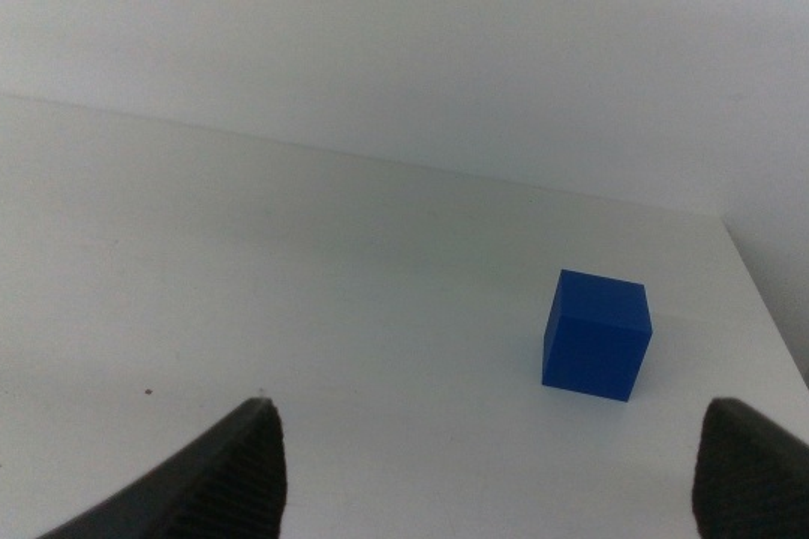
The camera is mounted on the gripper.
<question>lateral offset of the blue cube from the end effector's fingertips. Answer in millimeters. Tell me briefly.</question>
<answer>Maybe 67 millimetres to the right.</answer>
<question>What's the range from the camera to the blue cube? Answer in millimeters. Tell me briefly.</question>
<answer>Estimated at 358 millimetres.</answer>
